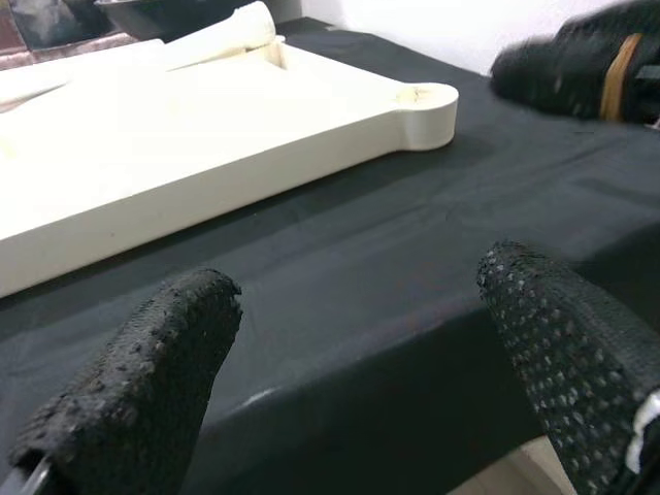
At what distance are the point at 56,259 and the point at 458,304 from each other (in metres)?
0.214

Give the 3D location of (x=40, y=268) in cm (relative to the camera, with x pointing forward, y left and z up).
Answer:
(22.9, 16.0, -1.2)

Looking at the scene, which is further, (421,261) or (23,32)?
(23,32)

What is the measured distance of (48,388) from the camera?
0.178m

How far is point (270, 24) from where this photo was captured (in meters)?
0.509

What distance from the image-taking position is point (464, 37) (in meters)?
0.511

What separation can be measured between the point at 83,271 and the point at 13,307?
36mm

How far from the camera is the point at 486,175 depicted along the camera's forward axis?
0.278 m

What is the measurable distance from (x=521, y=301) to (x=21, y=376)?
20.7cm

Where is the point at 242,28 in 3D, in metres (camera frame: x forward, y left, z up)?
(0.496, 0.107, 0.259)

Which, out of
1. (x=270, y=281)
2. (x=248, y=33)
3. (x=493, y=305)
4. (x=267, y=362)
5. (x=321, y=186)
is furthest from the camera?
(x=248, y=33)

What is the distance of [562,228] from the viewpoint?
22.5cm

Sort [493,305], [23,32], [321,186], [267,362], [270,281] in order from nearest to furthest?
1. [493,305]
2. [267,362]
3. [270,281]
4. [321,186]
5. [23,32]

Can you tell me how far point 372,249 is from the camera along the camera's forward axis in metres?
0.230

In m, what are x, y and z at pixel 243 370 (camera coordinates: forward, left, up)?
(0.176, 0.037, -0.052)

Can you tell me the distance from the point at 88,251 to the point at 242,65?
1.107 feet

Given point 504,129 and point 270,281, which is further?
point 504,129

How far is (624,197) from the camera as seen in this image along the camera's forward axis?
0.242m

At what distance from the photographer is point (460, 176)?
28.2 centimetres

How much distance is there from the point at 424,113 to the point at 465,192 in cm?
7.0

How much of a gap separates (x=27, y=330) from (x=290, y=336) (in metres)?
0.134

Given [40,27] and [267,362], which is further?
[40,27]

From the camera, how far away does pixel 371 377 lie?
0.177m
